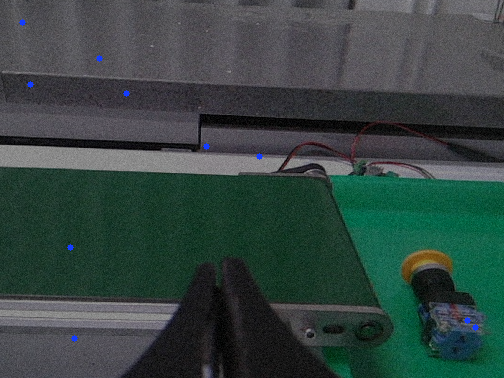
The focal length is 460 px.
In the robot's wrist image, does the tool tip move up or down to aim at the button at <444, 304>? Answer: Shift down, then it points at the button at <444, 304>.
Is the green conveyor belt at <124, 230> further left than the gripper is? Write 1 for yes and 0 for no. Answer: 1
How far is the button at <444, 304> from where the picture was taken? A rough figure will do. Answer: 0.32 m or so.
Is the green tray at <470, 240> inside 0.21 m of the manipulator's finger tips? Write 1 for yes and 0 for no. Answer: 0
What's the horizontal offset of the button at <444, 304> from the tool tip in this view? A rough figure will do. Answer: 0.15 m to the right, more or less.
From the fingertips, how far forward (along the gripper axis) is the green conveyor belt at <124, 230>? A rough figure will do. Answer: Close to 0.18 m.
